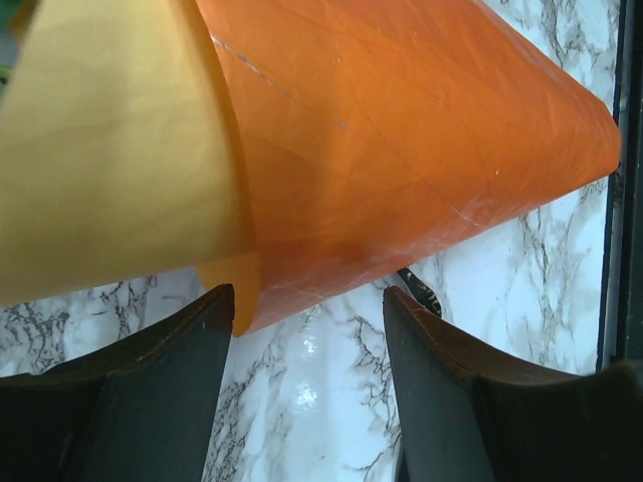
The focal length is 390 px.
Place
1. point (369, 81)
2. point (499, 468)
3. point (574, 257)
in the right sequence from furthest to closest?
1. point (574, 257)
2. point (369, 81)
3. point (499, 468)

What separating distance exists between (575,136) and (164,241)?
0.196 meters

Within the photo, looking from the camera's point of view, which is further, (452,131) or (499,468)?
(452,131)

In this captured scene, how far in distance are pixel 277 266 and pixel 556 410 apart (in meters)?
0.075

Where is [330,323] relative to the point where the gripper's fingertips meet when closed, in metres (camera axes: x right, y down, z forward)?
(0.010, 0.027, 0.083)

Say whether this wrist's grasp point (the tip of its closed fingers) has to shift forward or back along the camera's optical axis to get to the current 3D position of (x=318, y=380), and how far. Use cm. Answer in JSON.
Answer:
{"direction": "forward", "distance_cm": 8.1}

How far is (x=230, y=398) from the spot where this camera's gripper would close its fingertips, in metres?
0.099

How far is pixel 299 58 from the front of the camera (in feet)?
0.273

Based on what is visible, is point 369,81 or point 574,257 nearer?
point 369,81

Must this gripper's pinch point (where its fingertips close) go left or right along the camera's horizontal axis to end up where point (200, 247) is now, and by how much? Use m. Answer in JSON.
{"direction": "left", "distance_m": 0.023}

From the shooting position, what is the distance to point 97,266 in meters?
0.083

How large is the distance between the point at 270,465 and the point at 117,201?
19.7cm

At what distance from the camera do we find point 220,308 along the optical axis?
0.435ft

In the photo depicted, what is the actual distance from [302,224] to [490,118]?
8.2 cm

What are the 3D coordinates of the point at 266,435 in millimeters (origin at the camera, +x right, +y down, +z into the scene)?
(-32, 106, 219)

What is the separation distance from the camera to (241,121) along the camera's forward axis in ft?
0.255

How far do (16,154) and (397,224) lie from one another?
0.098m

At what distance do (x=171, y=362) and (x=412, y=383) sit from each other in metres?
0.063

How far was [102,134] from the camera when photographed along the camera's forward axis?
0.068 metres

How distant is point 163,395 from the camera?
8.6 centimetres

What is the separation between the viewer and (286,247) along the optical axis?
0.343 ft

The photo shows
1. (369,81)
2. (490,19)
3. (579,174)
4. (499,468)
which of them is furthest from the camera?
(579,174)

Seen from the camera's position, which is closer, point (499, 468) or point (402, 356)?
point (499, 468)

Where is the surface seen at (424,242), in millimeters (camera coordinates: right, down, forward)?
(39, -1, 151)

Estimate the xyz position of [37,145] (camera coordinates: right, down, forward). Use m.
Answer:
(-0.047, -0.016, 0.063)

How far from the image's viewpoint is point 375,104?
9.9 centimetres

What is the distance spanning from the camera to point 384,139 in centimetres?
10.5
